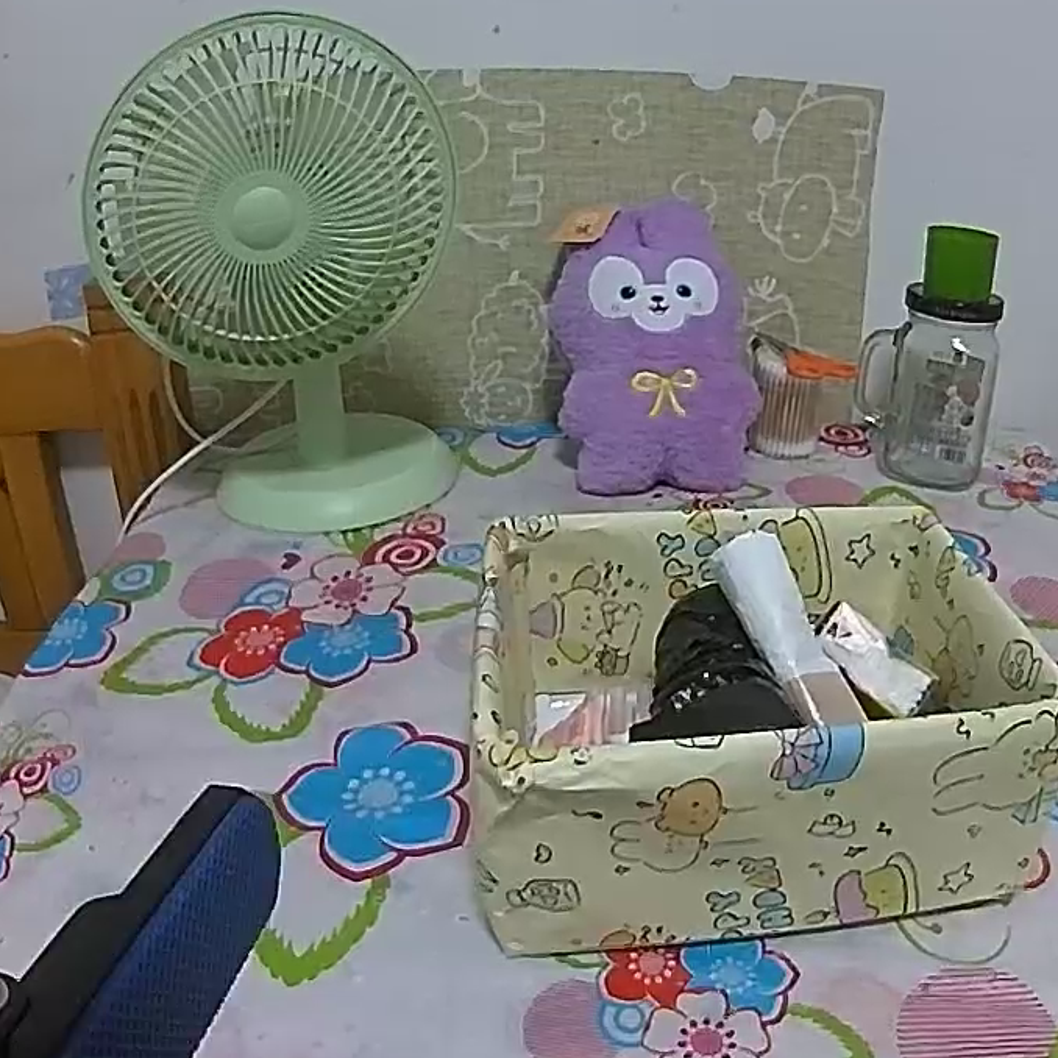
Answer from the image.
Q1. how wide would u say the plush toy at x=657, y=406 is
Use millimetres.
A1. 124 mm

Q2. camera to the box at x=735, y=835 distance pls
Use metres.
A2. 0.286 m

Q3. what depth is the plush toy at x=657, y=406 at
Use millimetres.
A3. 639 mm

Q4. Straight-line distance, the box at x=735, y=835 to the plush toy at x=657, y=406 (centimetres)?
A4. 39.4 cm

